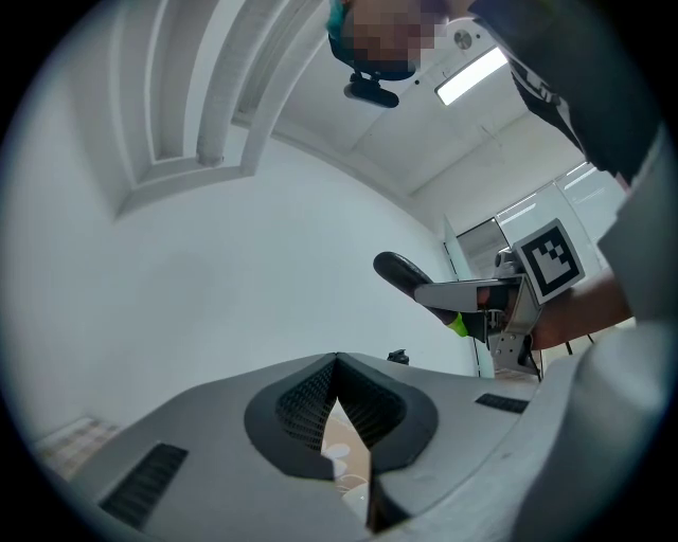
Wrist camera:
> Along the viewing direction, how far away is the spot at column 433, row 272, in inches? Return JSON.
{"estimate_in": 67.1}
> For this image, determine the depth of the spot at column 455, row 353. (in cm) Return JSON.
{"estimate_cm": 138.4}
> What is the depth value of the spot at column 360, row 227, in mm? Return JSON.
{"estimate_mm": 1112}
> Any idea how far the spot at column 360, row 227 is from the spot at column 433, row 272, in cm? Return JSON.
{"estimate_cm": 116.2}
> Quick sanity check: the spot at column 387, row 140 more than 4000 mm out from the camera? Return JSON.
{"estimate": false}
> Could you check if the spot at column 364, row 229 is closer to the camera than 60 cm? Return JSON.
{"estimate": false}
